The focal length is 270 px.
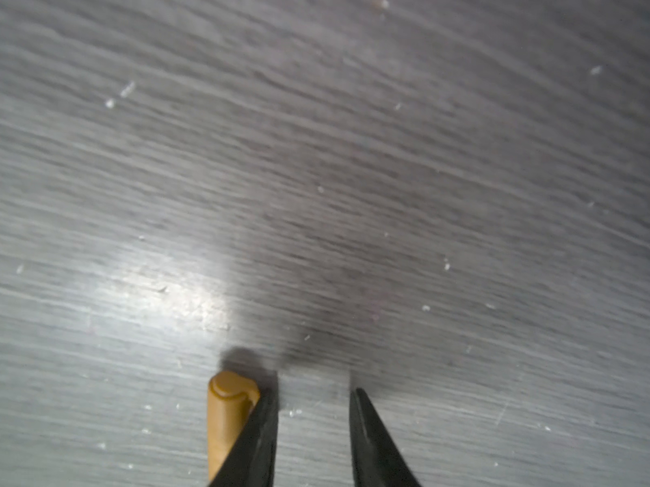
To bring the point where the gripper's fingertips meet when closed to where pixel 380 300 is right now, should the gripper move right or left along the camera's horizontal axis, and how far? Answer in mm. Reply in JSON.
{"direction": "right", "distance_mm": 22}

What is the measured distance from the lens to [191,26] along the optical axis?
6.1cm

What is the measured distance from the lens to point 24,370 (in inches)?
3.36

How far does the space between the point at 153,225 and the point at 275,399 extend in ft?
0.208

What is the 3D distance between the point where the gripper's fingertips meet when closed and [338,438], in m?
0.025

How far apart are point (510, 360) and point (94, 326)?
0.460ft

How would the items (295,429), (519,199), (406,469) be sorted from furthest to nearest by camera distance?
(295,429), (519,199), (406,469)

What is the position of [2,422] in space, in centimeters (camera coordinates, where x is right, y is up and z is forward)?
(-11.4, -5.9, 9.1)

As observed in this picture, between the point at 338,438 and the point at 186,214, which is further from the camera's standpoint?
the point at 338,438

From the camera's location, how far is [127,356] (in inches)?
3.41

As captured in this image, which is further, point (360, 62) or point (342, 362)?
point (342, 362)

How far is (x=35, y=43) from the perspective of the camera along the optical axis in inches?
2.33

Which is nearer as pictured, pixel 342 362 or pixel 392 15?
pixel 392 15

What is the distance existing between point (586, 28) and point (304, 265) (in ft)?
0.291

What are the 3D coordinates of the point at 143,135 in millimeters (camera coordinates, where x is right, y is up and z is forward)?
(-46, 25, 67)

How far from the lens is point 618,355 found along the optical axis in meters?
0.102

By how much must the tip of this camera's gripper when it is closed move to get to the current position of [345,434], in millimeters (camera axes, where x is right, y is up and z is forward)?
(12, -18, 11)

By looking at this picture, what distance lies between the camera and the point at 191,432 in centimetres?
9.9

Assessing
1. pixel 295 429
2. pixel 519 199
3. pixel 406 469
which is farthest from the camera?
pixel 295 429

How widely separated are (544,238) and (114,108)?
123 mm

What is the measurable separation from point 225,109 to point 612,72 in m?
0.097

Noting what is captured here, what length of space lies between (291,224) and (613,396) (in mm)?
138

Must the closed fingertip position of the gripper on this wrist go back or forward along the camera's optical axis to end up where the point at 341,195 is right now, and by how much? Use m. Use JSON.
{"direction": "back", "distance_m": 0.018}

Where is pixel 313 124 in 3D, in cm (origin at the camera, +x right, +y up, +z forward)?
(-0.3, 2.8, 7.0)

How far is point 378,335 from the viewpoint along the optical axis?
9.2cm

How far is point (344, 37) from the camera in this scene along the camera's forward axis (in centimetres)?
6.4

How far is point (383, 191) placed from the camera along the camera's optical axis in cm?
7.6
